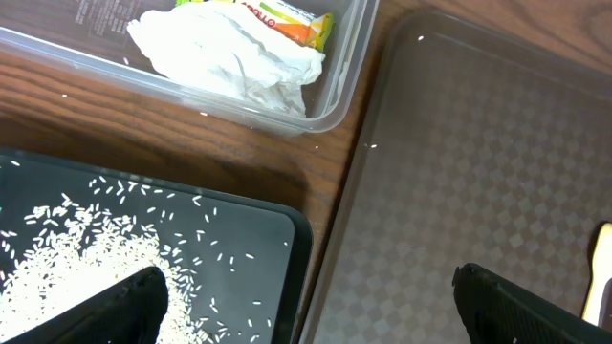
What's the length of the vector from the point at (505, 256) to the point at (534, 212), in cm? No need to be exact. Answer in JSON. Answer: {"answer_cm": 5}
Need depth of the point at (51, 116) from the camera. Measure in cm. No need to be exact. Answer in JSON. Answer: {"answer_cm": 25}
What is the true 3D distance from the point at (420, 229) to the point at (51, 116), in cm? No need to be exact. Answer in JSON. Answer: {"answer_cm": 32}
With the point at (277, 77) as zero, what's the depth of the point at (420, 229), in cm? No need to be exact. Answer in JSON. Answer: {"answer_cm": 5}
